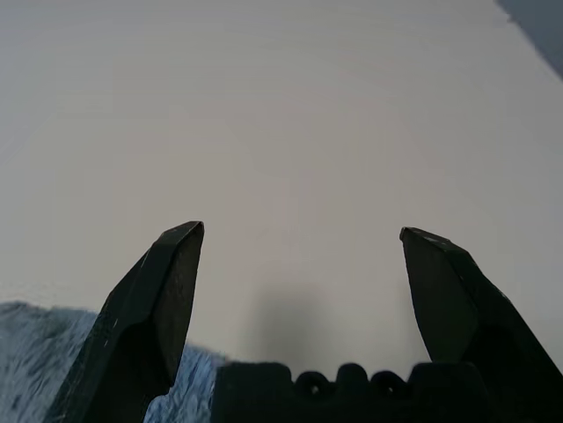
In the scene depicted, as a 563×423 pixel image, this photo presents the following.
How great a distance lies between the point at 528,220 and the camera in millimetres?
180

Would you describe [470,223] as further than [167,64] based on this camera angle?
No

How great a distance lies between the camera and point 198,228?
114 mm

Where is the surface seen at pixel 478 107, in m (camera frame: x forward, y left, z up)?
(0.255, -0.150, 0.077)

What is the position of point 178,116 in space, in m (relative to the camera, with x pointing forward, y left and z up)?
(0.311, 0.088, 0.085)

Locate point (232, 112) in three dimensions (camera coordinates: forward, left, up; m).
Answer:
(0.303, 0.038, 0.086)

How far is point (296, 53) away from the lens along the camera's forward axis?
37.0 centimetres

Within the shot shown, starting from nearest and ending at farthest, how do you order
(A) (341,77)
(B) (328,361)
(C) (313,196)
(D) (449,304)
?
(D) (449,304), (B) (328,361), (C) (313,196), (A) (341,77)

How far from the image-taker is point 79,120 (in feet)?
1.090

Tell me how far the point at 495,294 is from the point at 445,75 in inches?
10.65

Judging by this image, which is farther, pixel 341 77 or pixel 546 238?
pixel 341 77

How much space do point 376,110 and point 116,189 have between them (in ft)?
0.677

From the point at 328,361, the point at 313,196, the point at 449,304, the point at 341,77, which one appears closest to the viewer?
the point at 449,304

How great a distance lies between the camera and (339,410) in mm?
55

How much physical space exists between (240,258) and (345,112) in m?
0.156

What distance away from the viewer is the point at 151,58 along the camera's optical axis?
0.414 meters

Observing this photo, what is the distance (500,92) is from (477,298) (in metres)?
0.250

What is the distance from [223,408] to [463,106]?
0.909ft

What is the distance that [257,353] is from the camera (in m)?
0.154

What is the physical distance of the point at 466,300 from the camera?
0.082 metres

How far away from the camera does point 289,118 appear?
0.283 metres

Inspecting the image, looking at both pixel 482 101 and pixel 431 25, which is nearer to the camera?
pixel 482 101

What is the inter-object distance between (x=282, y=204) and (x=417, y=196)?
8.0cm
